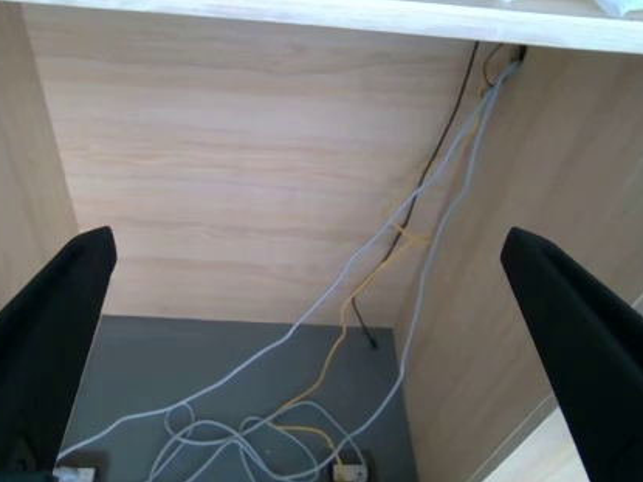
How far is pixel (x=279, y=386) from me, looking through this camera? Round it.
About 114 centimeters.
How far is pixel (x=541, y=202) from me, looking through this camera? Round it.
About 72 centimeters.
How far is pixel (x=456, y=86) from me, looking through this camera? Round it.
About 87 centimeters.
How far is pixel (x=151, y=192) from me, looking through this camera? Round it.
About 97 centimeters.
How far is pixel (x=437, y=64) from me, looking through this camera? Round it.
About 84 centimeters.
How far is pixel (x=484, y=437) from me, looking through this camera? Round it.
About 81 centimeters.
